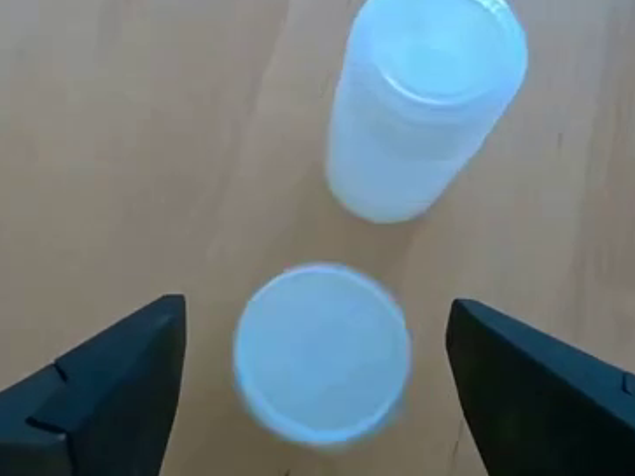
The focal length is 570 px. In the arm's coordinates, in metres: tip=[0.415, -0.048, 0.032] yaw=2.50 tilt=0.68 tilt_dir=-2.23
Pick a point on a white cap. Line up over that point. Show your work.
White cap: pixel (322, 338)
Going straight down, the gripper lands at: (319, 328)
Offset right in the image: about -0.001 m
Offset up in the image: about -0.005 m
Image right, in the arm's axes = (cos(yaw), sin(yaw)) = (cos(2.50), sin(2.50)) = (-0.801, 0.598)
Image up, in the arm's axes = (-sin(yaw), cos(yaw)) = (-0.598, -0.801)
Move = offset right * image right + offset up * image up = -0.001 * (-0.801, 0.598) + (-0.005) * (-0.598, -0.801) = (0.004, 0.003) m
Goal = tip + move = (0.415, -0.048) + (0.004, 0.003) = (0.419, -0.045) m
Length of the move = sqrt(0.004^2 + 0.003^2) = 0.005 m
Lined up to begin with (within 0.02 m)? 0.005 < 0.02, so yes
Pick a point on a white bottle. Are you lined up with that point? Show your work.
White bottle: pixel (434, 58)
Going straight down, the gripper lands at: (319, 328)
Offset right in the image: about 0.019 m
Offset up in the image: about 0.043 m
Image right, in the arm's axes = (cos(yaw), sin(yaw)) = (cos(2.50), sin(2.50)) = (-0.801, 0.598)
Image up, in the arm's axes = (-sin(yaw), cos(yaw)) = (-0.598, -0.801)
Move = offset right * image right + offset up * image up = 0.019 * (-0.801, 0.598) + 0.043 * (-0.598, -0.801) = (-0.041, -0.023) m
Goal = tip + move = (0.415, -0.048) + (-0.041, -0.023) = (0.374, -0.071) m
Length of the move = sqrt((-0.041)^2 + (-0.023)^2) = 0.047 m
Lined up (within 0.02 m)? 0.047 >= 0.02, so no
